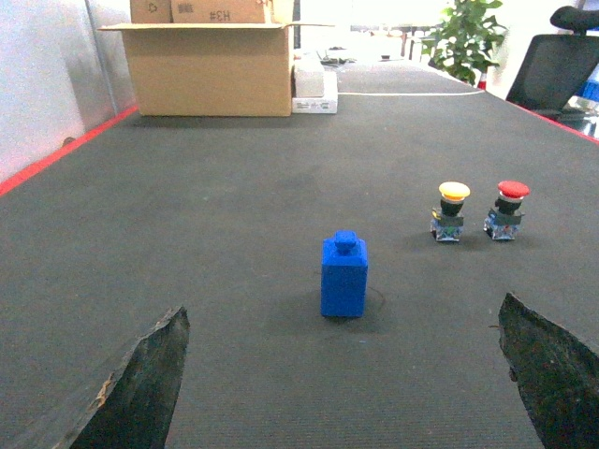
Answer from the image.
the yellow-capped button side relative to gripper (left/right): Right.
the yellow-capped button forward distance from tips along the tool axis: 383 mm.
